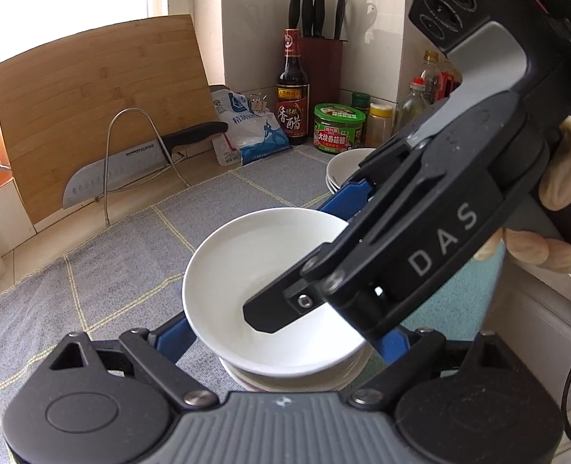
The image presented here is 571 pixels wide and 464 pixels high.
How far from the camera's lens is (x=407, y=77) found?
0.510m

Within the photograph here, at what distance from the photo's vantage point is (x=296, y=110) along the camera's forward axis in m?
0.530

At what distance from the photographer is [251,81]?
1.826 ft

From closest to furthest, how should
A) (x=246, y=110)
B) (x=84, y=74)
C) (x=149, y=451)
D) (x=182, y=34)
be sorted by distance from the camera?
(x=149, y=451), (x=84, y=74), (x=182, y=34), (x=246, y=110)

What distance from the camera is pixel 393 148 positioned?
14.7 centimetres

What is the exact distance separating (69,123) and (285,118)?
395 millimetres

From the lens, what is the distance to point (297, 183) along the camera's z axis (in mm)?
446

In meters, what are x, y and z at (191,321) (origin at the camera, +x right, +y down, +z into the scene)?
(-0.042, 0.040, 0.121)

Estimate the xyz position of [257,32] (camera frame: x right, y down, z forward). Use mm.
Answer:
(-57, -421, 498)

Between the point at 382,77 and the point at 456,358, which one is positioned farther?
the point at 382,77

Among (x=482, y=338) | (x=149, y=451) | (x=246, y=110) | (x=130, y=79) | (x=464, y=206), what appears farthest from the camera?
(x=246, y=110)

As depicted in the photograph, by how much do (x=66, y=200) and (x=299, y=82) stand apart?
450 mm

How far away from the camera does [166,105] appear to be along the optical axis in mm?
400

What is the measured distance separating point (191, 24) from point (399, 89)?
42.6cm

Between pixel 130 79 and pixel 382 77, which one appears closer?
pixel 130 79

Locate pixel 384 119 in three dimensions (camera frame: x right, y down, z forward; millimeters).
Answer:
(200, -229, 526)

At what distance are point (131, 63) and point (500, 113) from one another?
1.539 ft

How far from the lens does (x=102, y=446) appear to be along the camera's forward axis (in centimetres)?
3.3

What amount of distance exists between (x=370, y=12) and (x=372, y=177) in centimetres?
53.4

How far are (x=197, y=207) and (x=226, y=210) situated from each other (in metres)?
0.044

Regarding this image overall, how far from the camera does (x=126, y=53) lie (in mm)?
330

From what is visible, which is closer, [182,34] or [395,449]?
[395,449]

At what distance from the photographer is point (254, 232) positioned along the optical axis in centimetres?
18.7
